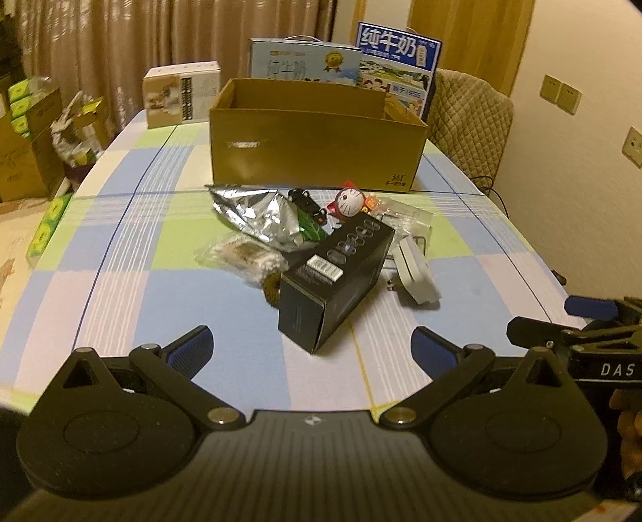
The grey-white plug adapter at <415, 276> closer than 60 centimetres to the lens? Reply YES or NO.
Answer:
YES.
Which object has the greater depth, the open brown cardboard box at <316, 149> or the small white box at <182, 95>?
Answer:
The small white box.
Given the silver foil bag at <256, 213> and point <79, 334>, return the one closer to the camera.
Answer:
Point <79, 334>.
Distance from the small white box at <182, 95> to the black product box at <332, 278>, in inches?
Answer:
23.7 inches.
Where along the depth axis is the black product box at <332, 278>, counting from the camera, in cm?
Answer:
23.5 centimetres.
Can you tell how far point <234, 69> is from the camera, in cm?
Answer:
132.3 centimetres.
